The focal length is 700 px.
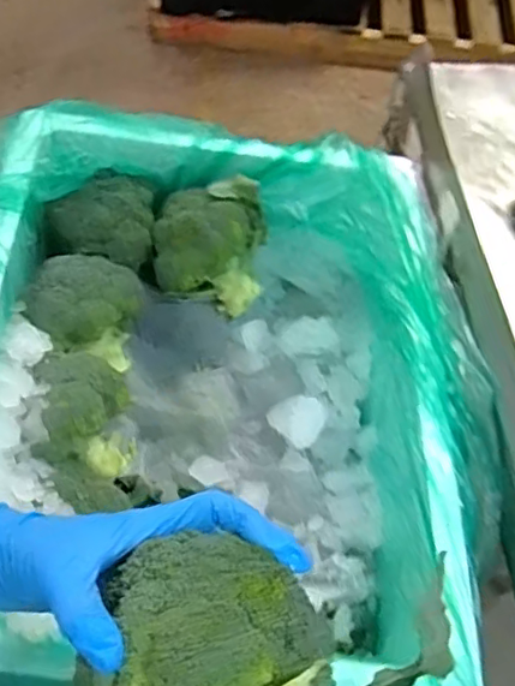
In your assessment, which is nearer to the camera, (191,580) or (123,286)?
(191,580)

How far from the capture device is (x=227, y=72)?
75.24 inches

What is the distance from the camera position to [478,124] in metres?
0.75

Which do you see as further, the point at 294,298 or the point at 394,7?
the point at 394,7

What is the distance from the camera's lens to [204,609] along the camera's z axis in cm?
27.1

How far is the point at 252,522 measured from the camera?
33.4 cm

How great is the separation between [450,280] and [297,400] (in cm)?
17.6

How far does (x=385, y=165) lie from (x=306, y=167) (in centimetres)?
7.7

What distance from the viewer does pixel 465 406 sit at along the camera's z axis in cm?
59.2

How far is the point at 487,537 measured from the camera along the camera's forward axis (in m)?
0.56

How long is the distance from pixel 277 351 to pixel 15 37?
1.66 m

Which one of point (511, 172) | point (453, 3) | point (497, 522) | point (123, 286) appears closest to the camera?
point (497, 522)

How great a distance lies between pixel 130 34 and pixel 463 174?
1.53 m

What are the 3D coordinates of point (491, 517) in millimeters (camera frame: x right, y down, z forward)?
(187, 140, 564)

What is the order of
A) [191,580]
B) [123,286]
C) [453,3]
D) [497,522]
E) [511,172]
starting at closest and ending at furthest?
[191,580] < [497,522] < [123,286] < [511,172] < [453,3]

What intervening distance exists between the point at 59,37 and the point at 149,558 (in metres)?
1.99

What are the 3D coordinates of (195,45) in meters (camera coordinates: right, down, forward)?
(-0.165, -0.761, 1.907)

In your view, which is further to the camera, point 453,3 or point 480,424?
point 453,3

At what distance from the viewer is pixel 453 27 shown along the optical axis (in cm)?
174.4

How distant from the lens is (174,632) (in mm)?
267

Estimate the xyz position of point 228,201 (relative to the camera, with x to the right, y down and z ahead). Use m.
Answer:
(-0.029, -0.135, 0.698)

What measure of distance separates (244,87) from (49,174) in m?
1.36

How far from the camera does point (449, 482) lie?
1.789 feet
